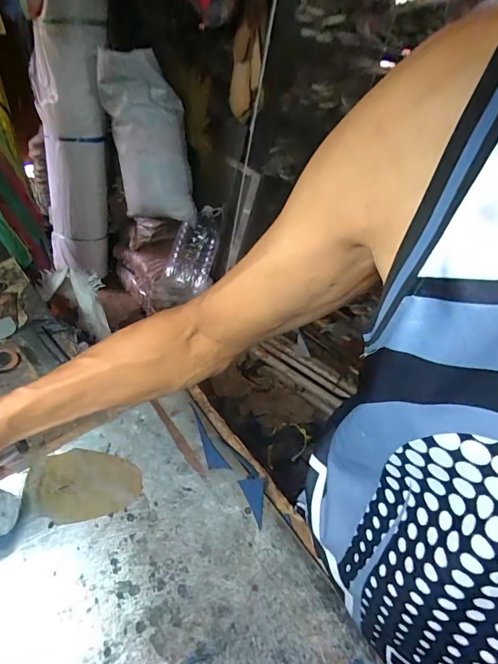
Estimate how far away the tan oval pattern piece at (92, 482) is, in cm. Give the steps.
Opposite edges: (30, 496), (141, 473)
Physical size ≈ 14.3 cm
Size in pixels = √((141 - 30)² + (496 - 473)²) = 113 px
Focal length ≈ 410 px
Distance = focal length × physical size / size in pixels = 410 × 14.3 / 113 = 51.9 cm
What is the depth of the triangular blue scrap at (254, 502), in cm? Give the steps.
Opposite edges: (239, 480), (261, 528)
Physical size ≈ 6.2 cm
Size in pixels = √((261 - 239)² + (528 - 480)²) = 53 px
Distance = focal length × physical size / size in pixels = 410 × 6.2 / 53 = 48.0 cm
